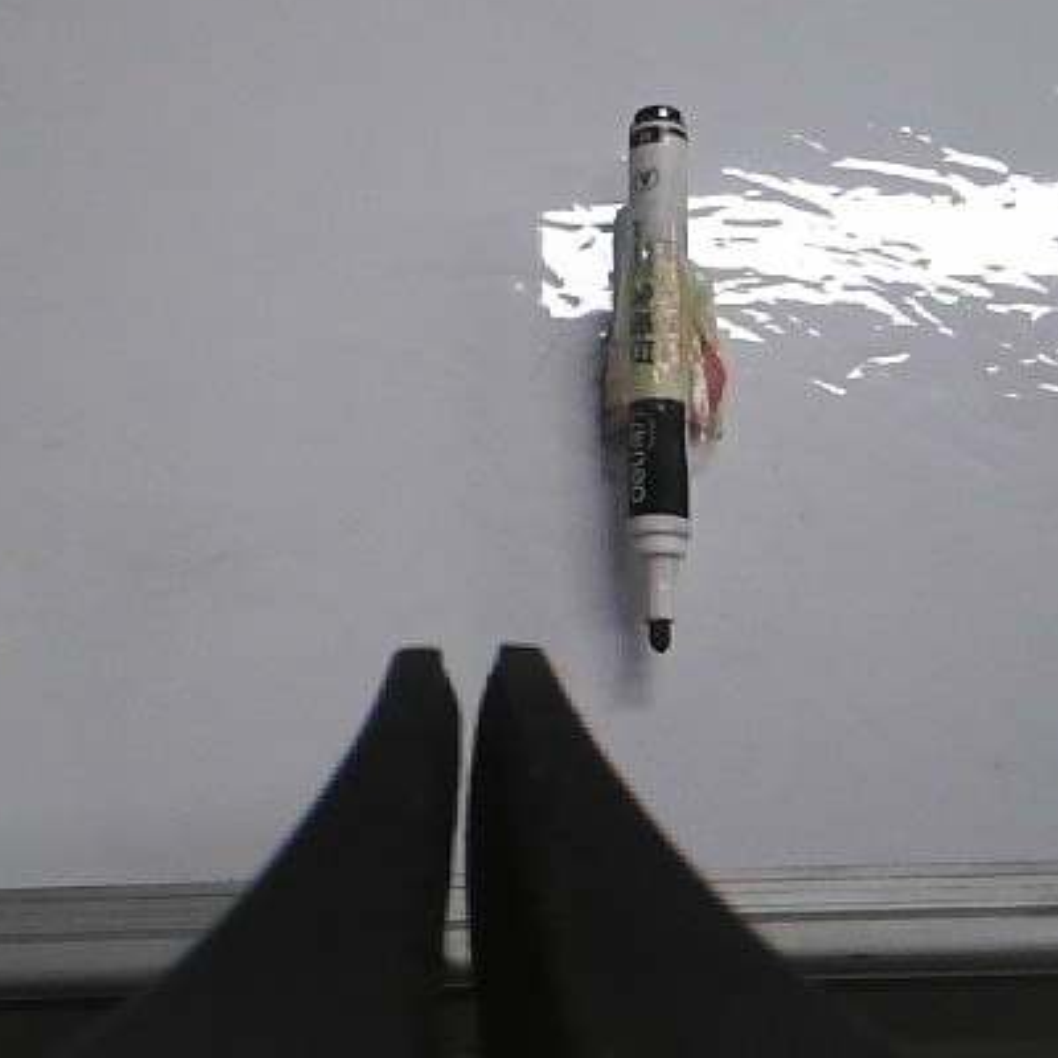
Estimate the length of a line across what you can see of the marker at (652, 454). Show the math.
Real size ≈ 13.5 cm
Edges: (649, 107), (655, 649)
Apparent size = √((655 - 649)² + (649 - 107)²) = 542 px
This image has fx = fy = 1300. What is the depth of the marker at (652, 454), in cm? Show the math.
Distance = focal length · real size / apparent size = 1300 · 13.5 / 542 = 32.4 cm
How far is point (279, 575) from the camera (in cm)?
31.4
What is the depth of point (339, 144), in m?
0.363
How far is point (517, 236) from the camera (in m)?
0.352
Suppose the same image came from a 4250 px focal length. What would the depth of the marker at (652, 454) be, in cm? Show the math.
Distance = focal length · real size / apparent size = 4250 · 13.5 / 542 = 105.9 cm
